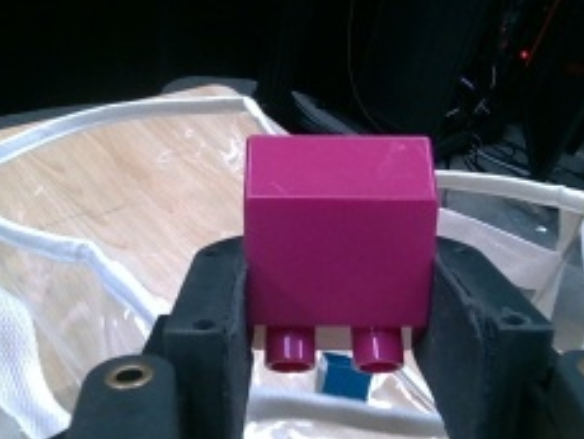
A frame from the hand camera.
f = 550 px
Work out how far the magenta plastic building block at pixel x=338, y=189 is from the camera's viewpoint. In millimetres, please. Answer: 93 mm
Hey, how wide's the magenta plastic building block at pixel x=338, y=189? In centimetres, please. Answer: 3.1 cm
